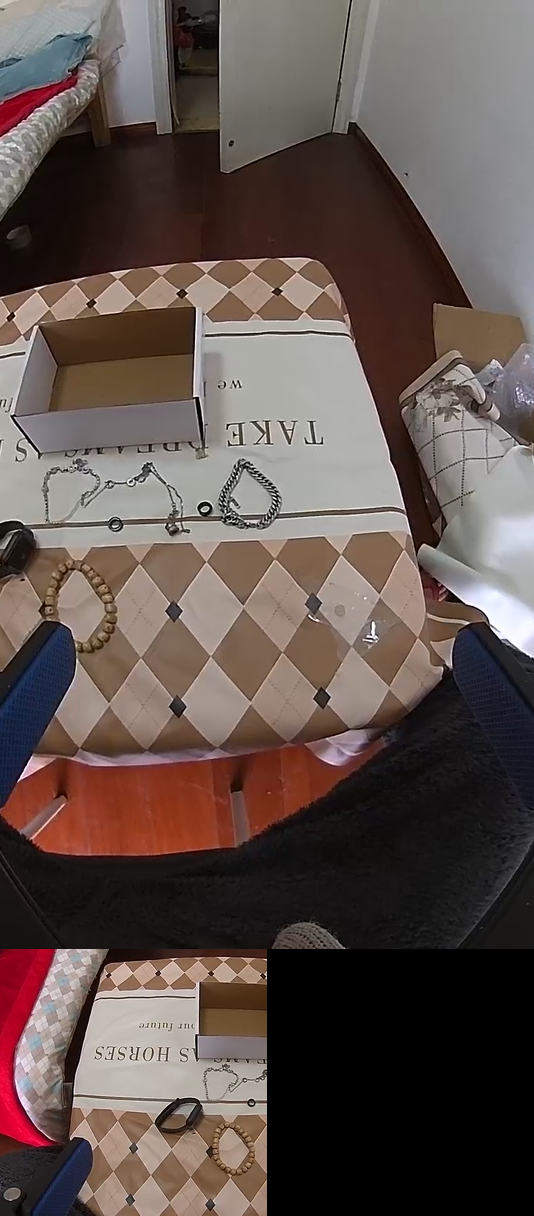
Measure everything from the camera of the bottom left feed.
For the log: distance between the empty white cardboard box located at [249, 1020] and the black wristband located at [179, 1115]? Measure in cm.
23.3 centimetres

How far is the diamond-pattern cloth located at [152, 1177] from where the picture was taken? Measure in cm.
37.9 centimetres

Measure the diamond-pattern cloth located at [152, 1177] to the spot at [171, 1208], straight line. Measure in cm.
5.5 centimetres

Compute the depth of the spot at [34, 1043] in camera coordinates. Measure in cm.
51.8 centimetres

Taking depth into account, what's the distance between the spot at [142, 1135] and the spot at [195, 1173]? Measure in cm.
10.3 centimetres

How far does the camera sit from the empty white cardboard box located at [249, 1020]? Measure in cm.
45.4 centimetres

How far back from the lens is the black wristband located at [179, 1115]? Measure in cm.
41.0 centimetres

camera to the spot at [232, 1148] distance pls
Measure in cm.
36.8 centimetres

